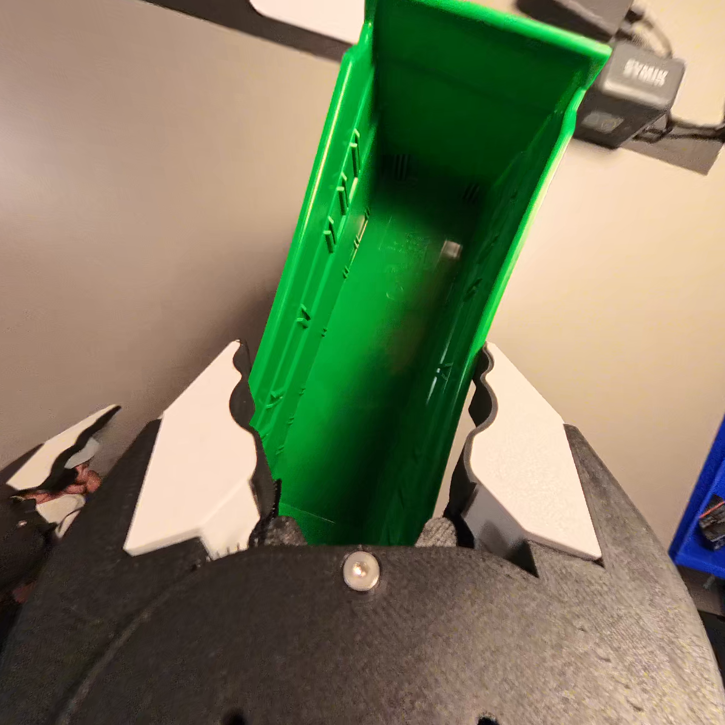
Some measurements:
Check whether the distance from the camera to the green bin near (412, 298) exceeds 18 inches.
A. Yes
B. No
B
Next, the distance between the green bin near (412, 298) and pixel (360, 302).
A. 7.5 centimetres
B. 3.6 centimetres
B
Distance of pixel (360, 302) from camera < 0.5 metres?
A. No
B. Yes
B
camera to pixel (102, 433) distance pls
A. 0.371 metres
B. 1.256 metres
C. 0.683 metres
A
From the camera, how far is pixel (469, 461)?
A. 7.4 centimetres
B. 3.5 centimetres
A
